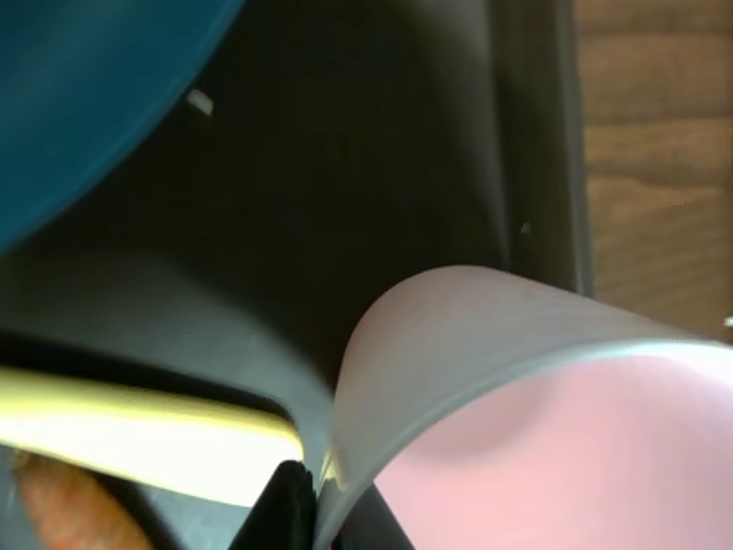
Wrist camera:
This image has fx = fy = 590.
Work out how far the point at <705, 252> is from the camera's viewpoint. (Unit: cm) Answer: 19.4 cm
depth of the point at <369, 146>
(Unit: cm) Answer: 14.6 cm
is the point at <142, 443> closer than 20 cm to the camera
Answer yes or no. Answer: yes
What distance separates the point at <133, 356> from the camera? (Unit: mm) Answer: 131 mm
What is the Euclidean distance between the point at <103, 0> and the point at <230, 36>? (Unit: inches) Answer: 1.1 in
